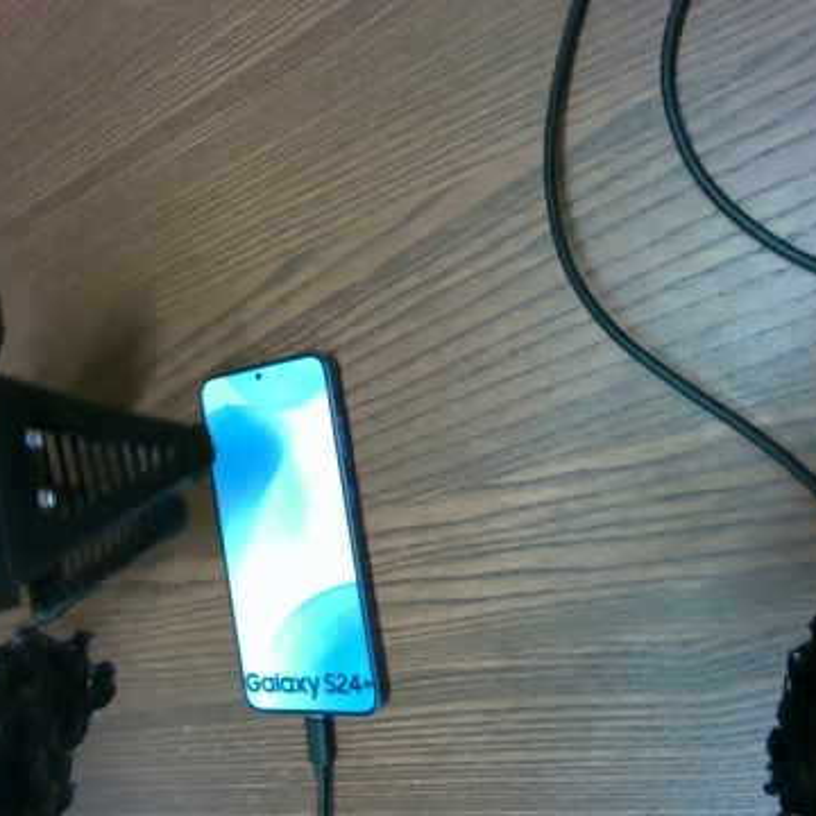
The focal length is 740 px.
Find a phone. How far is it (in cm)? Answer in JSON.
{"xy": [289, 508], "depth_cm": 33.0}
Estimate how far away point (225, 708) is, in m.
0.361
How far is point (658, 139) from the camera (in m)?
0.266
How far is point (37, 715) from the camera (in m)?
0.083
